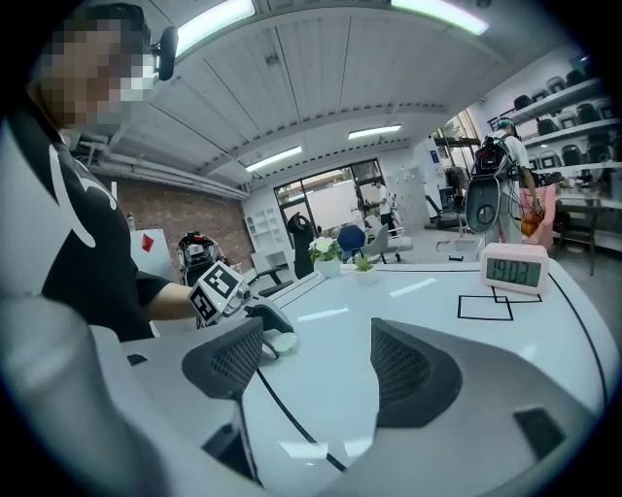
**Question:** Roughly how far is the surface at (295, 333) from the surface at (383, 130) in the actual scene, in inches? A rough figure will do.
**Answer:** About 145 in

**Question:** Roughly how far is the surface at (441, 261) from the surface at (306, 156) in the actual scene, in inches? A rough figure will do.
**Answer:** About 155 in

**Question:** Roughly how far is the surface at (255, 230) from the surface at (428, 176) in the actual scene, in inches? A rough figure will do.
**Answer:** About 226 in

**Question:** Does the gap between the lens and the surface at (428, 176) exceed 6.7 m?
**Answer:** No

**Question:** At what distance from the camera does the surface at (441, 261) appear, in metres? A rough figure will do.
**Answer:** About 1.73 m

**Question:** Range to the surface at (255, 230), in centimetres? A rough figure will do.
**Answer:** About 432 cm

